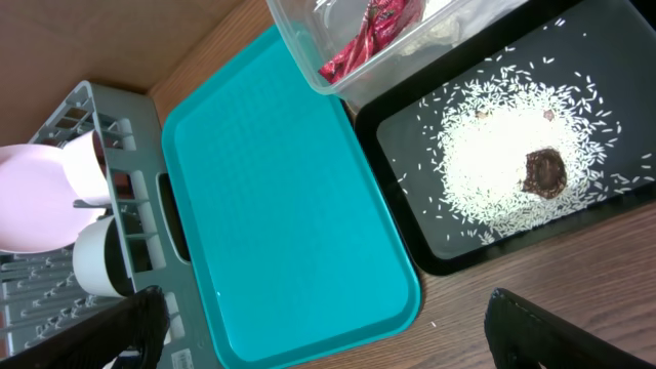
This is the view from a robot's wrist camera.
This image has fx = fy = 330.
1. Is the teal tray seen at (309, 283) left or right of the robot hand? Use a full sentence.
Relative to the gripper, the teal tray seen at (309, 283) is on the left.
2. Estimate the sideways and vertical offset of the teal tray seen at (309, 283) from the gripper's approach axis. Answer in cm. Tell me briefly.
Move 2.1 centimetres left and 21.0 centimetres down.
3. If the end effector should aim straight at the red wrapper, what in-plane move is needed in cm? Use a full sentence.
Pointing the fingers straight at the red wrapper calls for a shift of 6.3 centimetres right and 8.5 centimetres up.
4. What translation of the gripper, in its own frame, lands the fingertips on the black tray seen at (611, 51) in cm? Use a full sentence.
The arm brings its fingertips to the black tray seen at (611, 51) by translating the gripper 24.4 centimetres right, 5.6 centimetres up and 23.5 centimetres forward.
